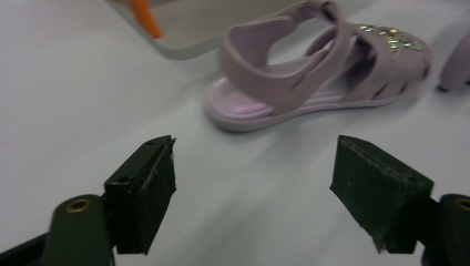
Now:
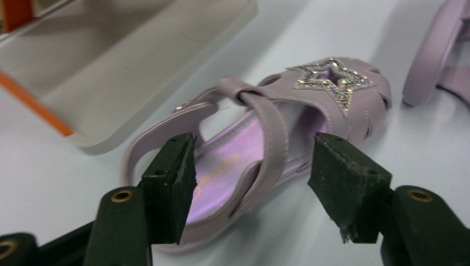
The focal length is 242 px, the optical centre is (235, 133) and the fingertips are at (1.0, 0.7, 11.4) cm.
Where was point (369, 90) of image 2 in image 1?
[416, 52]
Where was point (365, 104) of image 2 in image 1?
[409, 61]
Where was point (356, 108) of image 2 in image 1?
[401, 59]
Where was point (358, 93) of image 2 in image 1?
[406, 50]
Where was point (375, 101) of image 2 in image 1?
[417, 62]
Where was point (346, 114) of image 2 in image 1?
[393, 59]
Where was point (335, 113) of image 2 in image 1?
[385, 54]
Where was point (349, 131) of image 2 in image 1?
[391, 75]
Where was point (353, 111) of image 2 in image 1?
[398, 60]
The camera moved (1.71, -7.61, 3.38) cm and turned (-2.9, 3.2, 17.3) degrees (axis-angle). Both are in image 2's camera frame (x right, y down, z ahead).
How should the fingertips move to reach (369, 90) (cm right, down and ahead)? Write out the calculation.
In image 1: (416, 52)
Lens distortion: small
With the camera's turn undone = (416, 52) rotated by (2.9, -3.2, -17.3) degrees = (367, -6)
Parallax in y = -6 - 90 = -96 px
Pixels from centre = -6 - 133 = -139 px
Depth = (focal length × move down - pixels from centre × move ahead) / parallax = (242 × (-7.61) - (-139) × 3.38) / (-96) = (-1841.62 - (-469.82)) / (-96) = -1371.8 / (-96) = 14.3 cm
Right of the camera = (x - centre x) × depth / focal length = (369 - 235) × 14.3 / 242 = 7.9 cm
Down from the camera = (y - centre y) × depth / focal length = (90 - 133) × 14.3 / 242 = -2.5 cm
Offset = (right, down, depth) - fingertips = (7.9, -2.5, 14.3) - (1.0, 0.7, 11.4) = (6.9, -3.2, 2.9) cm
Would the fingertips close on that exact spot? no
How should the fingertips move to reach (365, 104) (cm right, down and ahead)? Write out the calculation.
In image 1: (409, 61)
Lens distortion: small
With the camera's turn undone = (409, 61) rotated by (2.9, -3.2, -17.3) degrees = (363, 4)
Parallax in y = 4 - 104 = -100 px
Pixels from centre = 4 - 133 = -129 px
Depth = (focal length × move down - pixels from centre × move ahead) / parallax = (242 × (-7.61) - (-129) × 3.38) / (-100) = (-1841.62 - (-436.02)) / (-100) = -1405.6 / (-100) = 14.1 cm
Right of the camera = (x - centre x) × depth / focal length = (365 - 235) × 14.1 / 242 = 7.6 cm
Down from the camera = (y - centre y) × depth / focal length = (104 - 133) × 14.1 / 242 = -1.7 cm
Offset = (right, down, depth) - fingertips = (7.6, -1.7, 14.1) - (1.0, 0.7, 11.4) = (6.6, -2.4, 2.7) cm
Would the fingertips close on that exact spot? no
